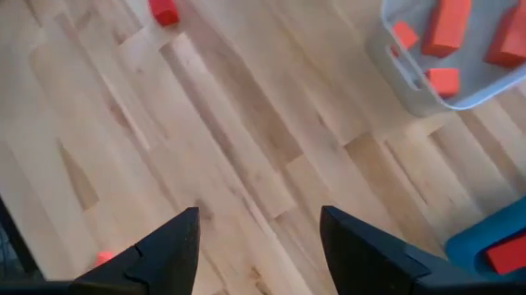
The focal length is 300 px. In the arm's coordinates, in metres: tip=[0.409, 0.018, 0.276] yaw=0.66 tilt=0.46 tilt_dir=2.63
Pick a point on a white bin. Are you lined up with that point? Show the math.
White bin: at (485, 79)
Where the gripper would land: (285, 195)
Gap right in the picture ≈ 0.239 m
Gap up in the picture ≈ 0.141 m
Picture right, in the arm's axes = (cos(yaw), sin(yaw)) = (cos(0.66), sin(0.66)) = (0.790, 0.613)
Picture up, in the arm's axes = (-sin(yaw), cos(yaw)) = (-0.613, 0.790)
Move = gap right · picture right + gap up · picture up = 0.239 · (0.790, 0.613) + 0.141 · (-0.613, 0.790) = (0.102, 0.258) m
New position = tip + move = (0.409, 0.018) + (0.102, 0.258) = (0.511, 0.276) m
Length of the move = √(0.102² + 0.258²) = 0.277 m
Lined up (within 0.02 m)? 0.277 ≥ 0.02, so no
